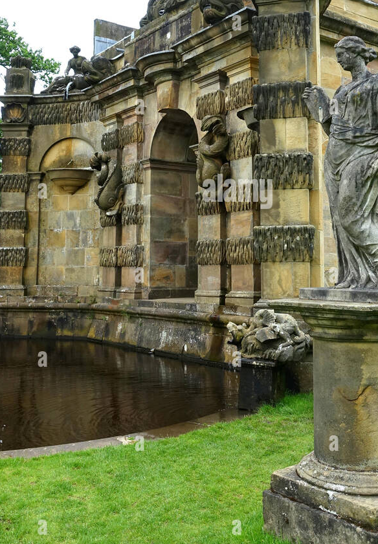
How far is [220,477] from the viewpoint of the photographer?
491 centimetres

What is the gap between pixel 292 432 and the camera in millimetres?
6048

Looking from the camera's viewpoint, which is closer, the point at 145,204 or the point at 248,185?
the point at 248,185

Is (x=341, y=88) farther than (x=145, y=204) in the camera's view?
No

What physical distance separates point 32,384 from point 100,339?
16.2 feet

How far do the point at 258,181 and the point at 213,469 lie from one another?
4.97m

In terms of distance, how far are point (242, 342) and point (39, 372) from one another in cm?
450

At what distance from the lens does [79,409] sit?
25.4ft

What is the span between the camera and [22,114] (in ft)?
53.9

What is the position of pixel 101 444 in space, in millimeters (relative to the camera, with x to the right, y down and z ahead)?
(-849, 1699, 5935)

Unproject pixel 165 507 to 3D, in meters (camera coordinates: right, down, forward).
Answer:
(-0.16, 1.70, 4.36)

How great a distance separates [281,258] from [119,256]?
628 centimetres

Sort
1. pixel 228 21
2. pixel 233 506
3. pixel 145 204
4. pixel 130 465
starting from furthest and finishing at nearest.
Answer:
1. pixel 145 204
2. pixel 228 21
3. pixel 130 465
4. pixel 233 506

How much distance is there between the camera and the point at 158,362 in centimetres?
1123

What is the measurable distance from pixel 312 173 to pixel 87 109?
9.27 metres

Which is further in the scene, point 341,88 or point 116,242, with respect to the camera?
point 116,242

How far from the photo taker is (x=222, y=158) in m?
10.1

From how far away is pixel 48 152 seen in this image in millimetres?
16350

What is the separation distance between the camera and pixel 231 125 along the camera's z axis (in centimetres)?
1008

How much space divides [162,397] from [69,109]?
10417 mm

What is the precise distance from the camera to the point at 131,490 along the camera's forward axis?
4.72m

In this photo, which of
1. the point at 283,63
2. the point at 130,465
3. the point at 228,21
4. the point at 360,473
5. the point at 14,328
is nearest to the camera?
the point at 360,473

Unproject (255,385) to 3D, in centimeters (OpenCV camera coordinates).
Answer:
(84, 142, 728)
